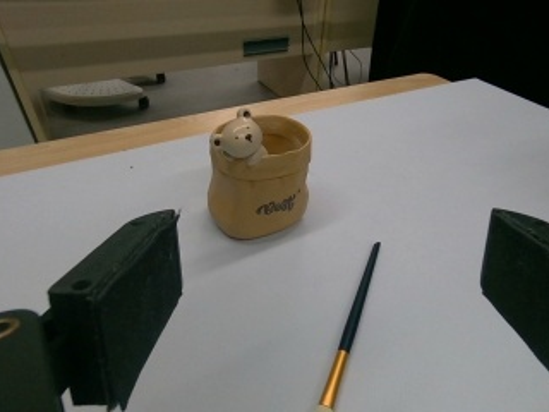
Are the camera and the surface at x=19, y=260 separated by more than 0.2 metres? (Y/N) Y
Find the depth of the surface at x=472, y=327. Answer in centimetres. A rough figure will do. 25
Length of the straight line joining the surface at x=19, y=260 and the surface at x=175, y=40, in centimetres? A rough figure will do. 127
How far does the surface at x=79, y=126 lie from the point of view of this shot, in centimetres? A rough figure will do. 169
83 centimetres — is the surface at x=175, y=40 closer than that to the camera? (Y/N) N
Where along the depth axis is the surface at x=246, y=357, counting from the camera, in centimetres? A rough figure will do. 23
